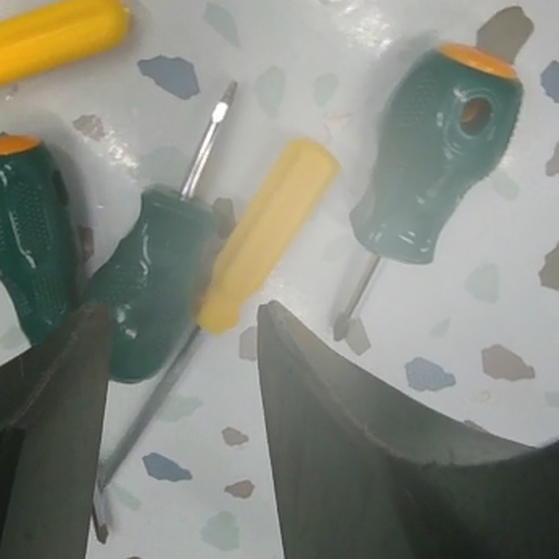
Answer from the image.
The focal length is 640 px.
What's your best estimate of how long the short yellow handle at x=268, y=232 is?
About 6.9 centimeters

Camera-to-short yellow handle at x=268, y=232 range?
About 18.9 centimeters

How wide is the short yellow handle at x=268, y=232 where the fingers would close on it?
About 1.7 centimeters

